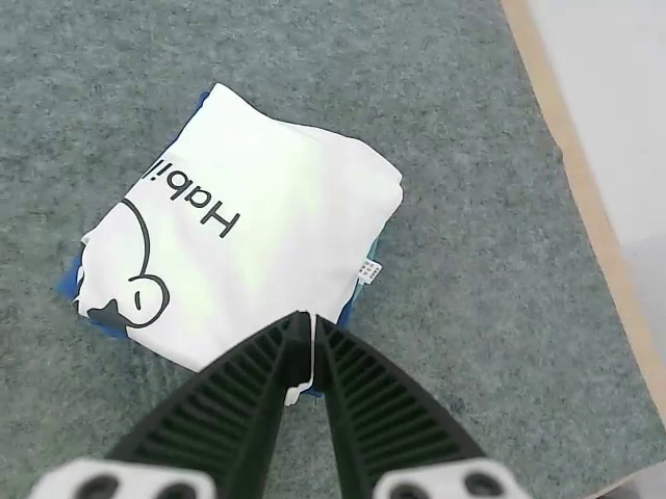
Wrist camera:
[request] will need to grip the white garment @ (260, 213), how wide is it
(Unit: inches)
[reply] Close to 5.5 in.
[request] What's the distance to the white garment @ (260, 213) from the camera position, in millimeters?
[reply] I'd say 279 mm.
